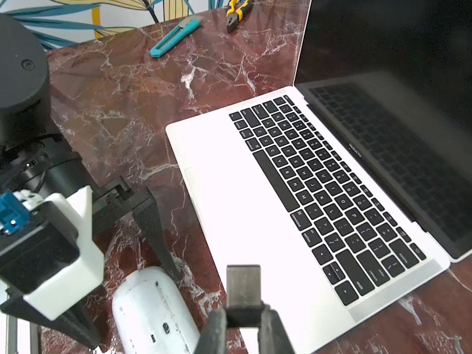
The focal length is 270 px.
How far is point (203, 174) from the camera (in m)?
0.33
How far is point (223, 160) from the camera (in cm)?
34.4
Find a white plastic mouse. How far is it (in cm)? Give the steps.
Pixel: (157, 328)
Opposite edges: (123, 349), (195, 326)
Size in pixels = sqrt((195 - 123)^2 + (349 - 326)^2) = 76 px
Actual size ≈ 5.9 cm
Depth = focal length * actual size / size in pixels = 270 * 5.9 / 76 = 21.0 cm
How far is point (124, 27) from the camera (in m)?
0.63
